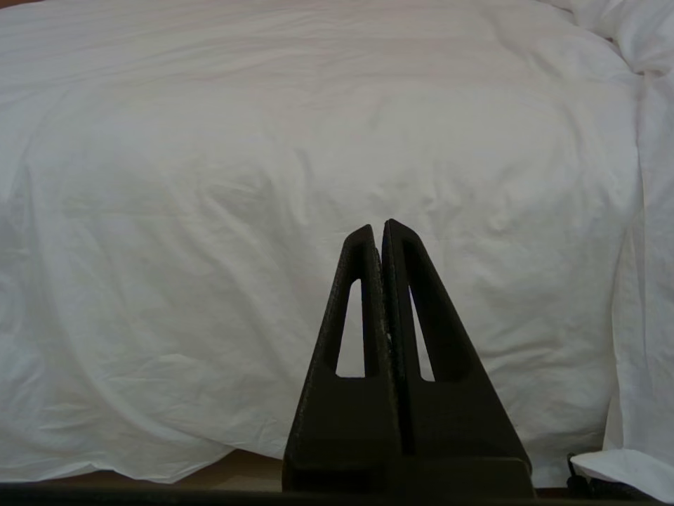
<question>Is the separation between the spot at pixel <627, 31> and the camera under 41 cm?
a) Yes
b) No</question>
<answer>b</answer>
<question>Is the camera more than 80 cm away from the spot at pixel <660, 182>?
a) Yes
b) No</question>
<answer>b</answer>
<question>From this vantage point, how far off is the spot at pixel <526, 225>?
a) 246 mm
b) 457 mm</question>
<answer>b</answer>
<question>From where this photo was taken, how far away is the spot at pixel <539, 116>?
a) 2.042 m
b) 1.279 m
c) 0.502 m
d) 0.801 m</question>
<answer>c</answer>
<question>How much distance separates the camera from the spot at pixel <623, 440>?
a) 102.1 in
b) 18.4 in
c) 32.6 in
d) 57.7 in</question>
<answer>b</answer>
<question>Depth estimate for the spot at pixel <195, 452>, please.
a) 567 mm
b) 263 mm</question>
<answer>a</answer>
